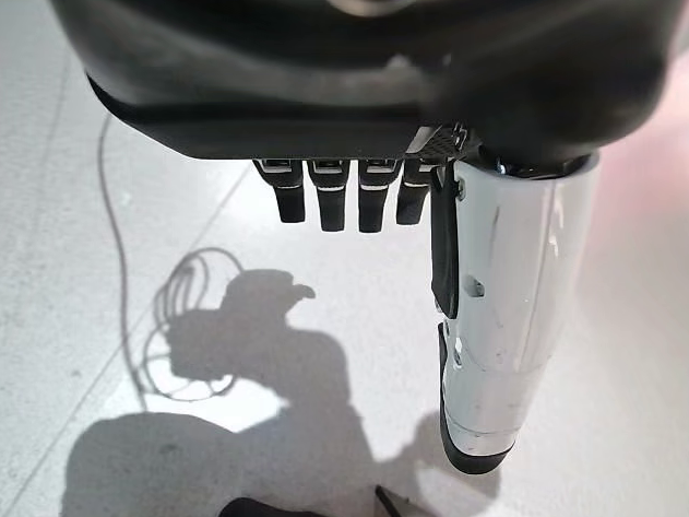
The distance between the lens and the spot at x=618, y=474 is 592 mm.
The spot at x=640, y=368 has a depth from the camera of 664 mm.
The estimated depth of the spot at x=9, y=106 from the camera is 476 mm.
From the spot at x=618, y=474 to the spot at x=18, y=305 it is 920 mm.
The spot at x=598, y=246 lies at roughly 713 mm from the camera.
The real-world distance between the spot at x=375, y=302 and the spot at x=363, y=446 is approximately 198 mm.
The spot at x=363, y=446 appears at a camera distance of 486 mm.
